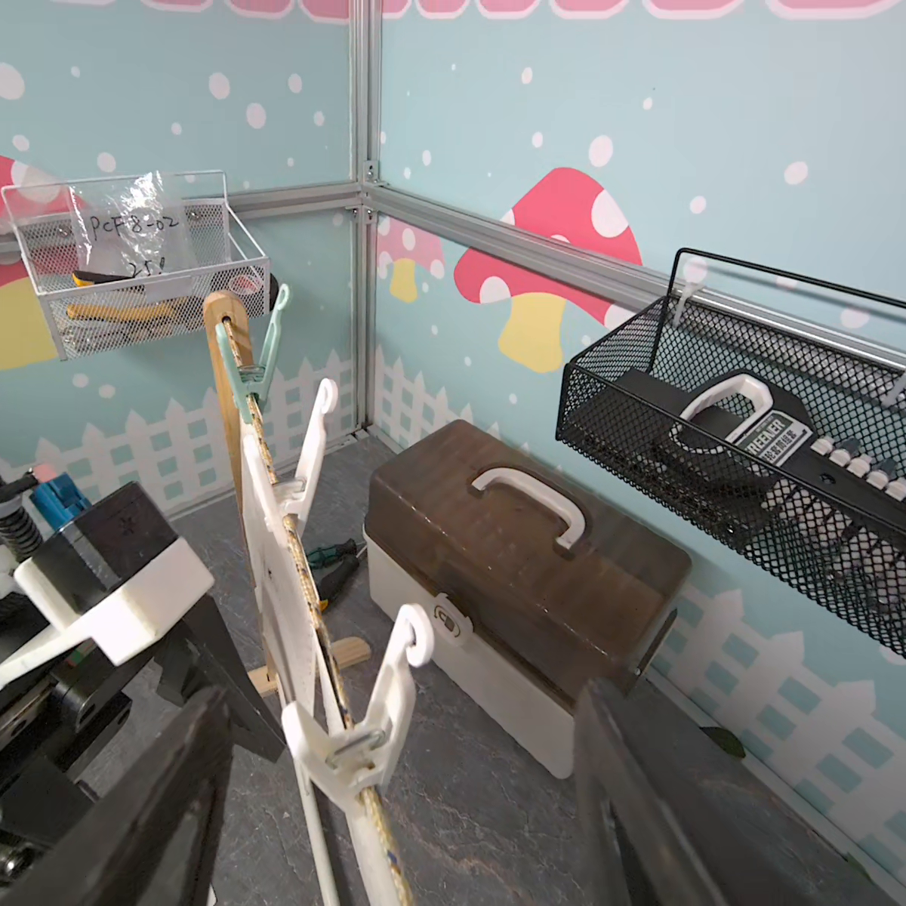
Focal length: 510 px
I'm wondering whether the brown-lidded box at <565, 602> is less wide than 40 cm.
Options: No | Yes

Yes

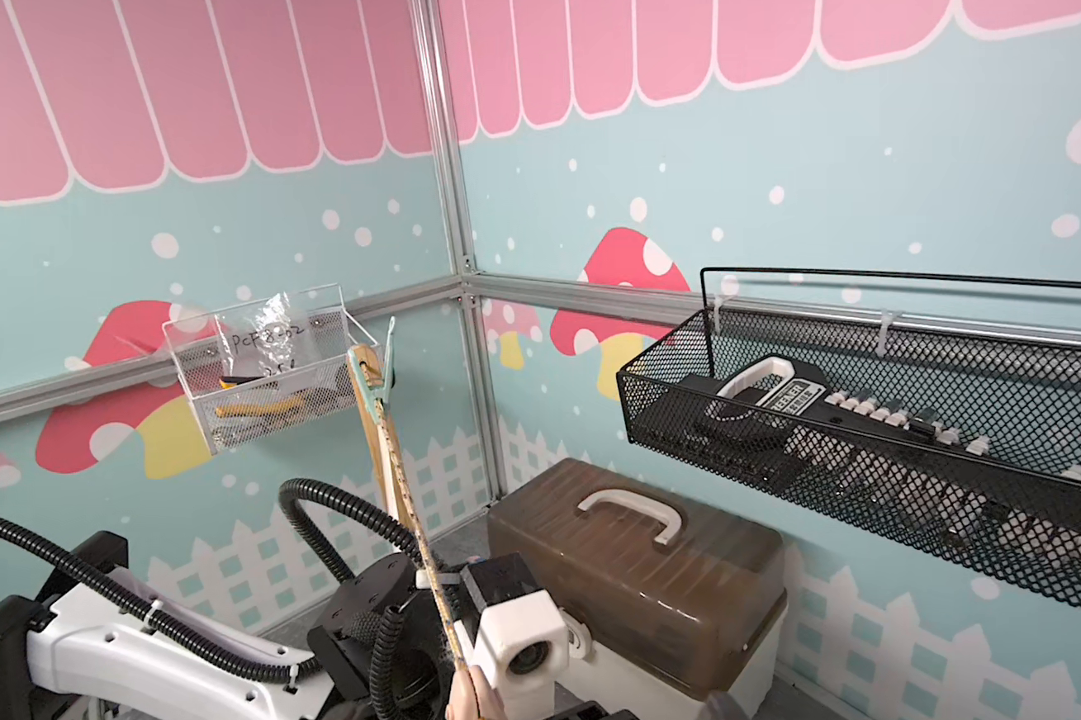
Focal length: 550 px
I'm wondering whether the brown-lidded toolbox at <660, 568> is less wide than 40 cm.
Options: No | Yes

Yes

